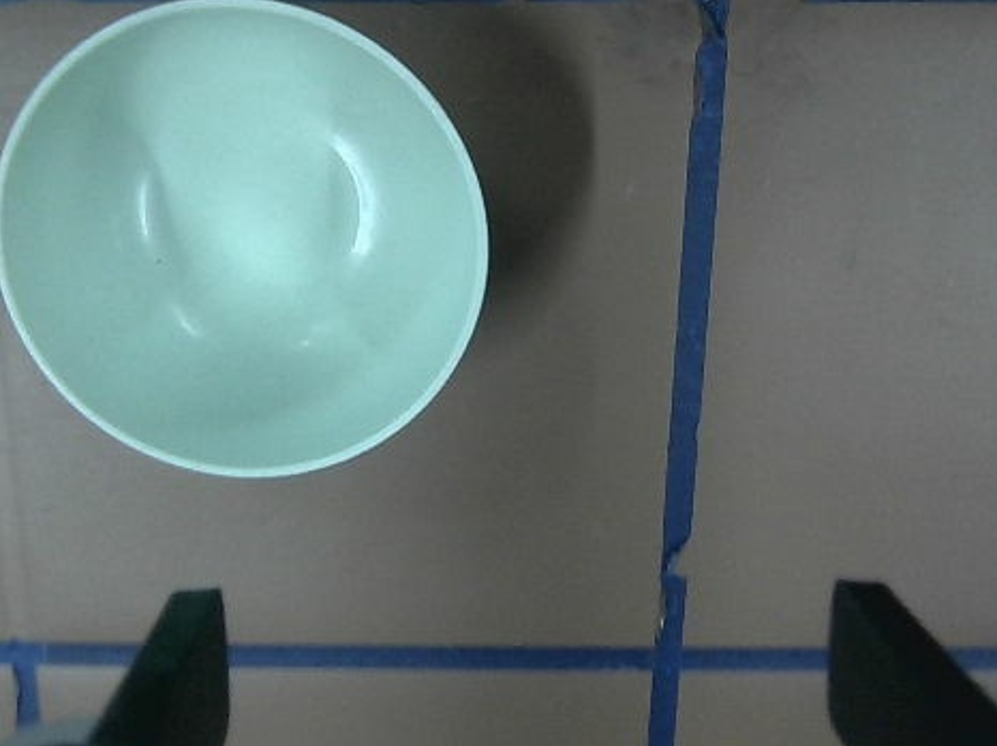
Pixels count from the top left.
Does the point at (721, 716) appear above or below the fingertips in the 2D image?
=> The point at (721, 716) appears below the fingertips in the 2D image.
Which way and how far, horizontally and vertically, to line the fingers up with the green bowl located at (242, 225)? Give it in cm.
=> Shift 7.8 centimetres left and 4.8 centimetres up.
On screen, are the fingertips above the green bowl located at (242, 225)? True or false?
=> False.
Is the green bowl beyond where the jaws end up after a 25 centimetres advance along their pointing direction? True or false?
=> false
